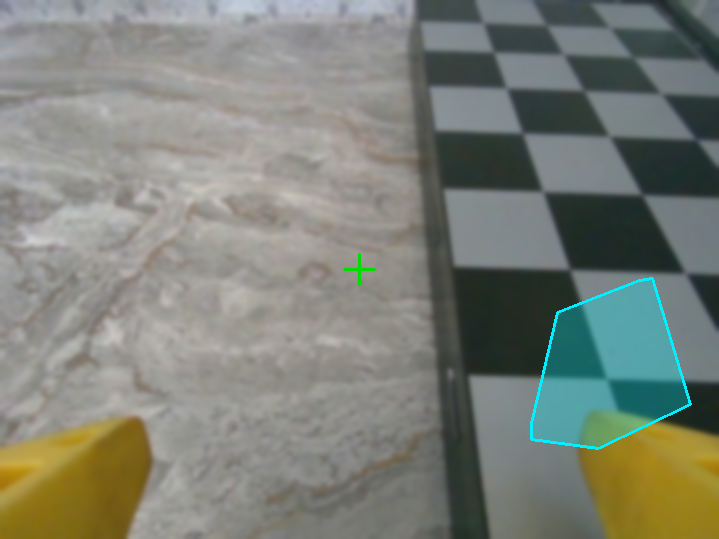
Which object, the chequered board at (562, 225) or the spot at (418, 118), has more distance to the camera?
the spot at (418, 118)
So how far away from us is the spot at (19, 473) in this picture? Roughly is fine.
3 inches
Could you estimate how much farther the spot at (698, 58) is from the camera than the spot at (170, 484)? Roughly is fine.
4 inches
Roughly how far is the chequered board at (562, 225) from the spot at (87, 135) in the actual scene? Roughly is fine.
10 inches
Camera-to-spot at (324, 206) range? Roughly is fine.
9 inches
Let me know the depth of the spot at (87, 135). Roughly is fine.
10 inches
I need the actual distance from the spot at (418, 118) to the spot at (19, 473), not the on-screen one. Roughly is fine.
9 inches
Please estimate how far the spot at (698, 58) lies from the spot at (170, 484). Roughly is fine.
13 inches
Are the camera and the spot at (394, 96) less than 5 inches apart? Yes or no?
no
